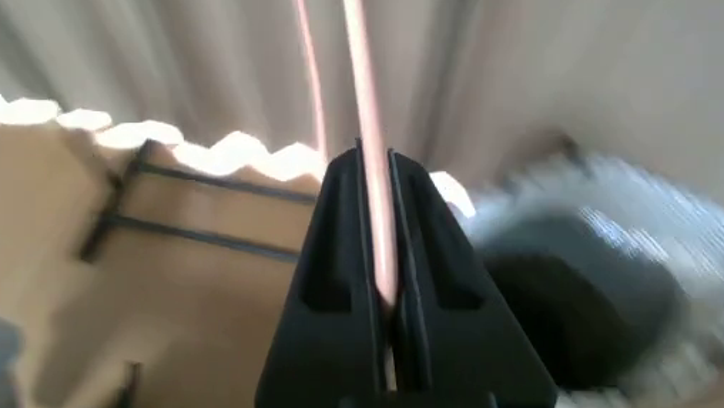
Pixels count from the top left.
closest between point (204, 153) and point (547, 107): Point (547, 107)
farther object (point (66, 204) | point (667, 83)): Point (66, 204)
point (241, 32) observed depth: 0.851 metres
